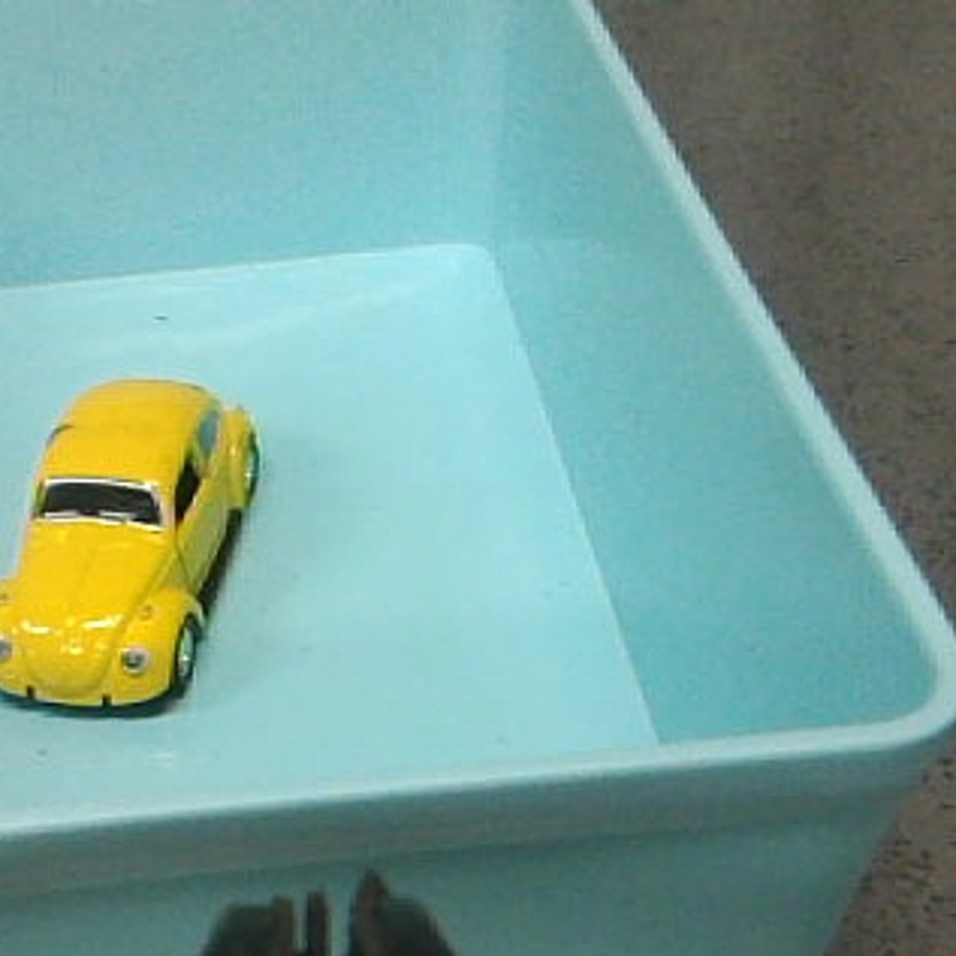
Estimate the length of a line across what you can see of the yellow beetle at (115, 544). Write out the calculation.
Physical span ≈ 4.3 cm
Edge pixels: (31, 516), (209, 575)
Apparent span = √((209 − 31)² + (575 − 516)²) = 188 px
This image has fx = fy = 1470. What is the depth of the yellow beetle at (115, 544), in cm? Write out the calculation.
Depth = focal length × physical span ÷ apparent span = 1470 × 4.3 ÷ 188 = 33.6 cm
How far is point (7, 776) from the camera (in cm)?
32.1
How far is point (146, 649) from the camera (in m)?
0.32
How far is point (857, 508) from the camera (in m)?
0.21
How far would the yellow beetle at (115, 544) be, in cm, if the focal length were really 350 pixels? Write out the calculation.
Depth = focal length × physical span ÷ apparent span = 350 × 4.3 ÷ 188 = 8.0 cm
